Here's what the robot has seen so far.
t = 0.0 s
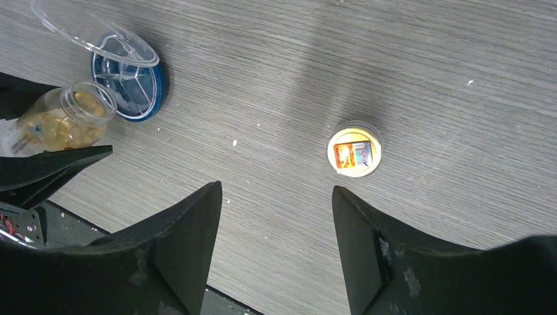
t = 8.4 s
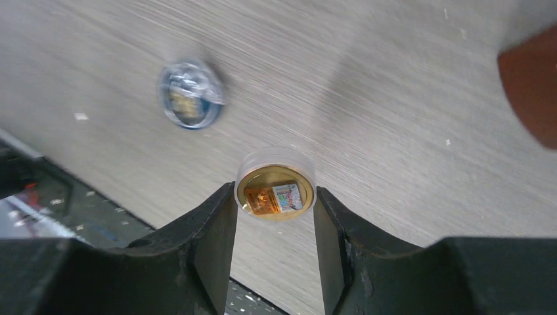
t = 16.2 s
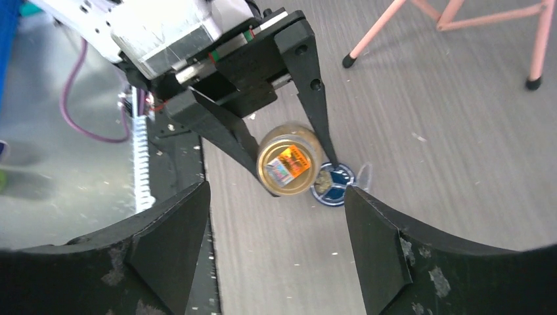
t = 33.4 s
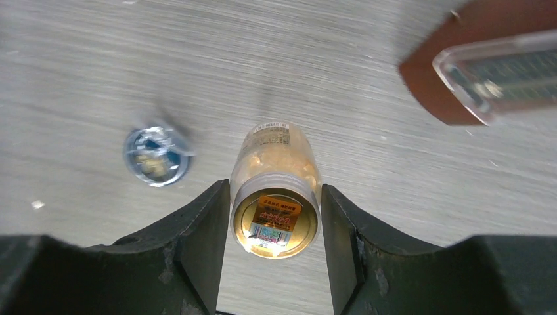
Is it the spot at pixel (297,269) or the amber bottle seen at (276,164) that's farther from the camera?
The spot at pixel (297,269)
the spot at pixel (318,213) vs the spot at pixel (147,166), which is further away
The spot at pixel (147,166)
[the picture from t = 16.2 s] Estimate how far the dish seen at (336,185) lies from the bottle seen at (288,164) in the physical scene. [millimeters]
~298 mm
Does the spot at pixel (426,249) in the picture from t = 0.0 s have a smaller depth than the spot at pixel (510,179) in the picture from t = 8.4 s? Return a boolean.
True
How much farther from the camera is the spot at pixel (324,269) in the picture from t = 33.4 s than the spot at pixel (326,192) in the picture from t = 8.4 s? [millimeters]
242 mm
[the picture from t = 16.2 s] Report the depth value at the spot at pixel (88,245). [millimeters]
~71 mm
